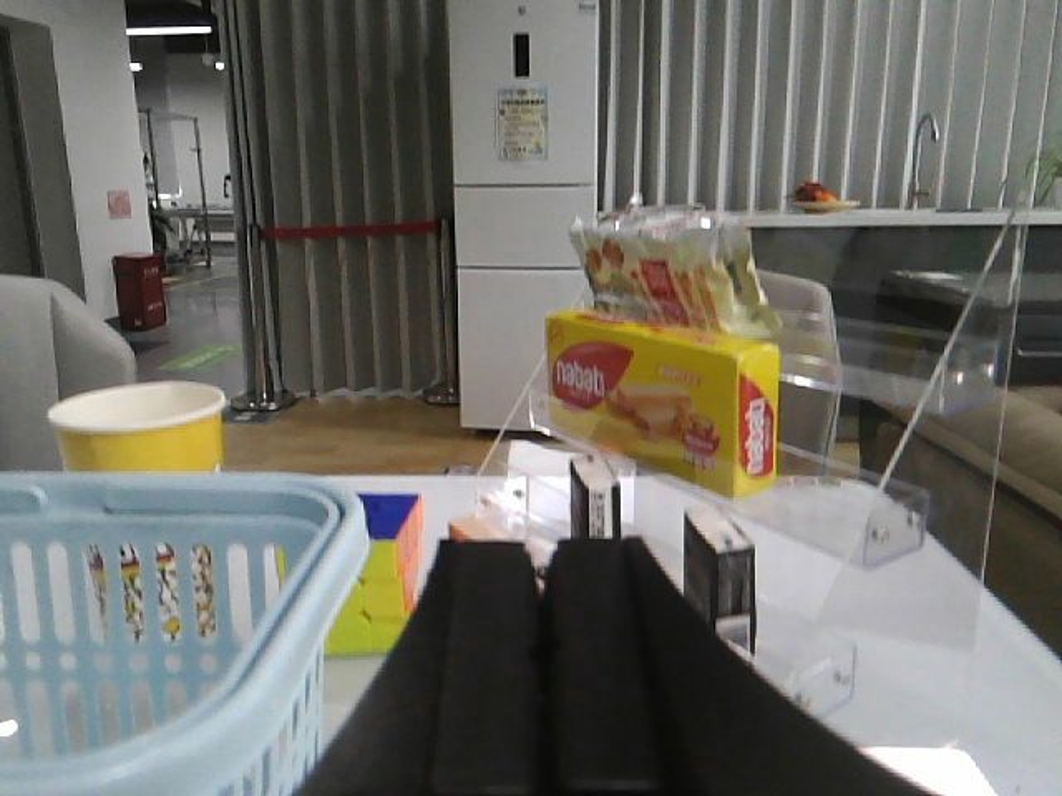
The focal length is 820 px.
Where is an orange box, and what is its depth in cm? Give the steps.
Pixel: (681, 398)
Edges: (649, 466), (673, 327)
Apparent size = sqrt((673 - 649)^2 + (466 - 327)^2) = 141 px
Real size: about 9.5 cm
Depth = focal length * real size / apparent size = 820 * 9.5 / 141 = 55.2 cm
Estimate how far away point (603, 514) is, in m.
0.52
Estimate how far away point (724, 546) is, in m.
0.43
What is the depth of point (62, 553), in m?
0.43
